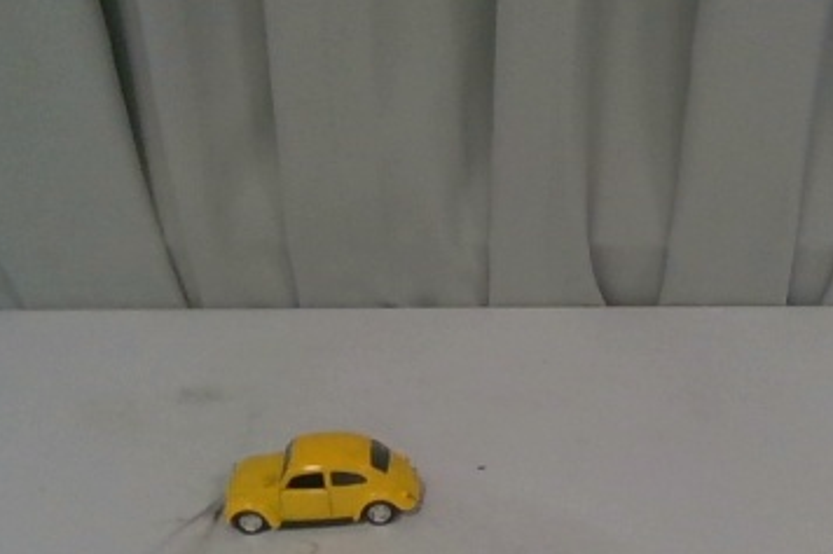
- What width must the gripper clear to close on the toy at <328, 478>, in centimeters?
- Close to 4.6cm.
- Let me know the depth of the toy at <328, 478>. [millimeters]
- Roughly 464mm from the viewpoint.
